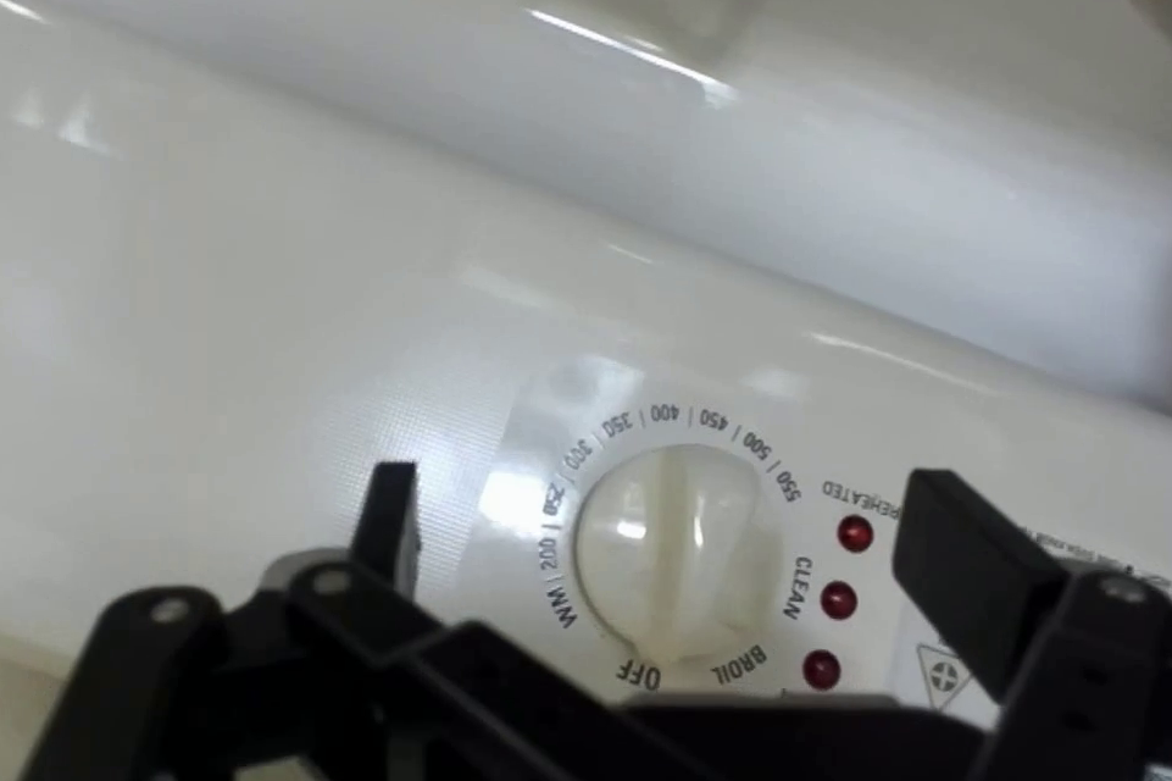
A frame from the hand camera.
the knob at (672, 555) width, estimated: 4 cm.
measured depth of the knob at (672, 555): 21 cm.
